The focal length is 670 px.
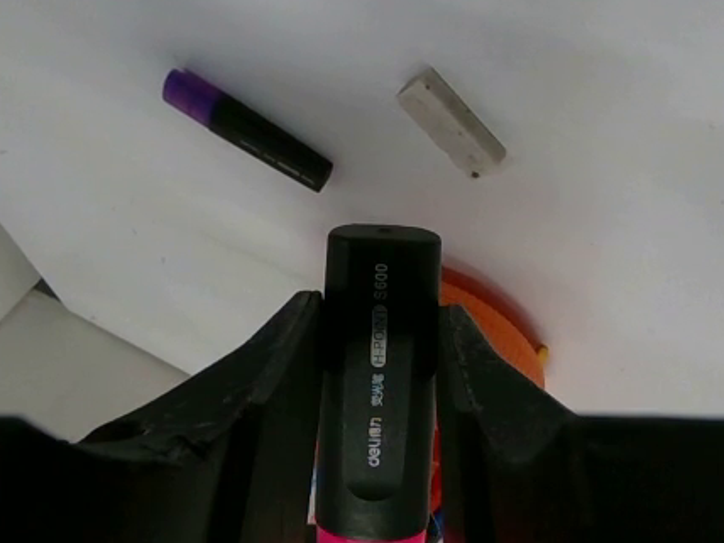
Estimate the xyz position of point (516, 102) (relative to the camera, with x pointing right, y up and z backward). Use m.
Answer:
(0.066, 0.072, -0.274)

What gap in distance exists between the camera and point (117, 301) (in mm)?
799

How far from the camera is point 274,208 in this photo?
446mm

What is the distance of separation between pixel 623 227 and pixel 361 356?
0.201 meters

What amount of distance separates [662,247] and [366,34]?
0.541 feet

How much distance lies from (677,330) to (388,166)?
17.2 centimetres

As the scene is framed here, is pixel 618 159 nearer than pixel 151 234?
Yes

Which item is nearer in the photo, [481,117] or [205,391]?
[205,391]

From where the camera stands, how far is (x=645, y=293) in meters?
0.323

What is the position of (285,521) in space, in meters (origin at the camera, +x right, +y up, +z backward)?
(-0.011, -0.035, -0.096)

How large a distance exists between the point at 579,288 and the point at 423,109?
131mm

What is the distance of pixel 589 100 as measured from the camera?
0.255 meters

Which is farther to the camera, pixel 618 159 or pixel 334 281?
pixel 618 159

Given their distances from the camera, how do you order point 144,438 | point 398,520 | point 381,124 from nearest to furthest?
point 144,438 → point 398,520 → point 381,124

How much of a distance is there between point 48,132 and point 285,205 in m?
0.232

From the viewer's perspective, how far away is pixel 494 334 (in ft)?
1.212

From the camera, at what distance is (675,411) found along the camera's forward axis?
38.8 cm

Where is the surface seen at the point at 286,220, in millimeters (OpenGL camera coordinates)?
(-50, 34, -450)

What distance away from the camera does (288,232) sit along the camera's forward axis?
46.2cm

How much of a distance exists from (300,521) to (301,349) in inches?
1.08

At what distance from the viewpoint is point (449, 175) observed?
0.332 meters

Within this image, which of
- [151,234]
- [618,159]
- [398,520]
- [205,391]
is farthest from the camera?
[151,234]

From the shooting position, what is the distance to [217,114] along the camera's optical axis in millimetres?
372
